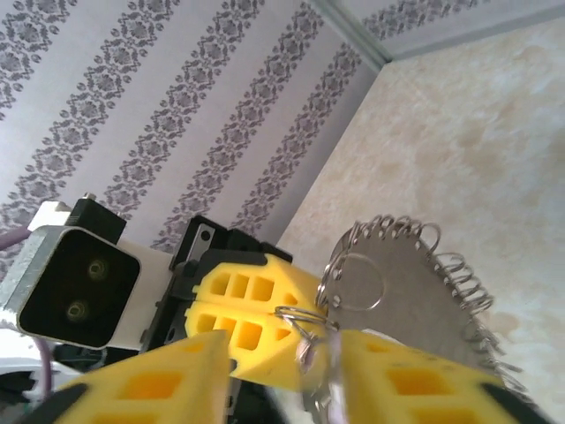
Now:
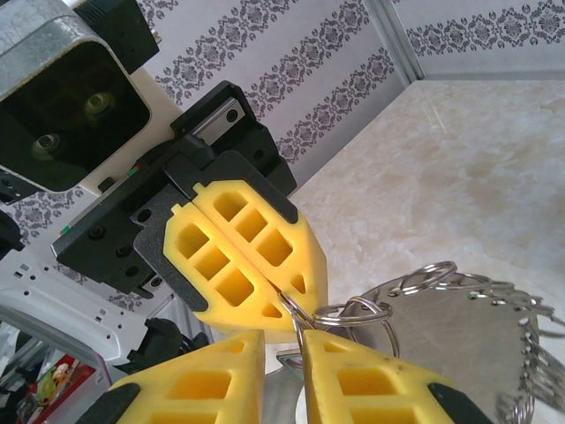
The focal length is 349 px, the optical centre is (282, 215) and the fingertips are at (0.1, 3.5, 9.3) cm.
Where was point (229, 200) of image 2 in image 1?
[218, 282]
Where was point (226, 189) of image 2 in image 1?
[214, 276]
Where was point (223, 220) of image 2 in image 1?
[220, 296]
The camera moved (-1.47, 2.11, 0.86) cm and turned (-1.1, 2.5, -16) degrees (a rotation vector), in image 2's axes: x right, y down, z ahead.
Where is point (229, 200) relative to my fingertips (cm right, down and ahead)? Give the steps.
In image 1: (218, 282)
Lens distortion: small
Without the rotation = (218, 282) rotated by (1.1, -2.5, 16) degrees = (187, 253)
Shift in y = 253 − 200 = 53 px
Pixels from centre = 253 − 215 = 38 px
Depth = (focal length × move down − pixels from centre × move ahead) ÷ shift = (349 × 2.11 − 38 × 0.86) ÷ 53 = (736.39 − 32.68) ÷ 53 = 703.71 ÷ 53 = 13.3 cm
Right of the camera = (x − centre x) × depth ÷ focal length = (229 − 282) × 13.3 ÷ 349 = -2.0 cm
Down from the camera = (y − centre y) × depth ÷ focal length = (200 − 215) × 13.3 ÷ 349 = -0.6 cm
From the fingertips = (right, down, depth) − fingertips = (-2.0, -0.6, 13.3) − (0.1, 3.5, 9.3) = (-2.1, -4.1, 4.0) cm
Between the fingers? no
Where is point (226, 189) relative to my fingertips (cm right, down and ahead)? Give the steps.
In image 1: (214, 276)
Lens distortion: small
Without the rotation = (214, 276) rotated by (1.1, -2.5, 16) degrees = (185, 246)
Shift in y = 246 − 189 = 57 px
Pixels from centre = 246 − 215 = 31 px
Depth = (focal length × move down − pixels from centre × move ahead) ÷ shift = (349 × 2.11 − 31 × 0.86) ÷ 57 = (736.39 − 26.66) ÷ 57 = 709.73 ÷ 57 = 12.5 cm
Right of the camera = (x − centre x) × depth ÷ focal length = (226 − 282) × 12.5 ÷ 349 = -2.0 cm
Down from the camera = (y − centre y) × depth ÷ focal length = (189 − 215) × 12.5 ÷ 349 = -0.9 cm
From the fingertips = (right, down, depth) − fingertips = (-2.0, -0.9, 12.5) − (0.1, 3.5, 9.3) = (-2.1, -4.4, 3.2) cm
Between the fingers? no
